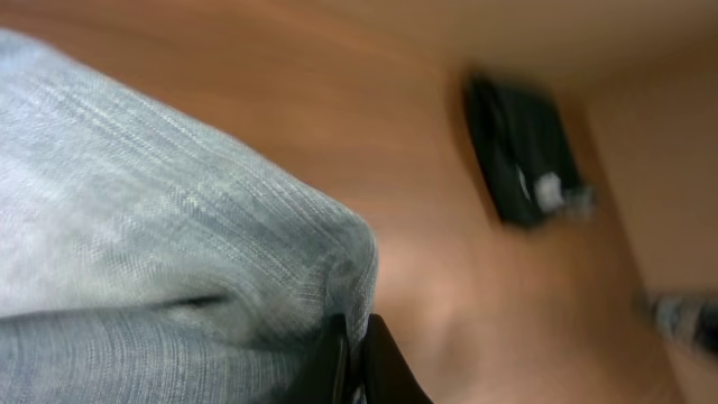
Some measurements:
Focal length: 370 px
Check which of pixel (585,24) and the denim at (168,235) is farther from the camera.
pixel (585,24)
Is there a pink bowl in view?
No, there isn't one.
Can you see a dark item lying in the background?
Yes, a dark, blurry one.
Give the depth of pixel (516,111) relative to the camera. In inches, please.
21.6
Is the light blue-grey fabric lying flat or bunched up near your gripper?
It is bunched up, with a fold near the gripper.
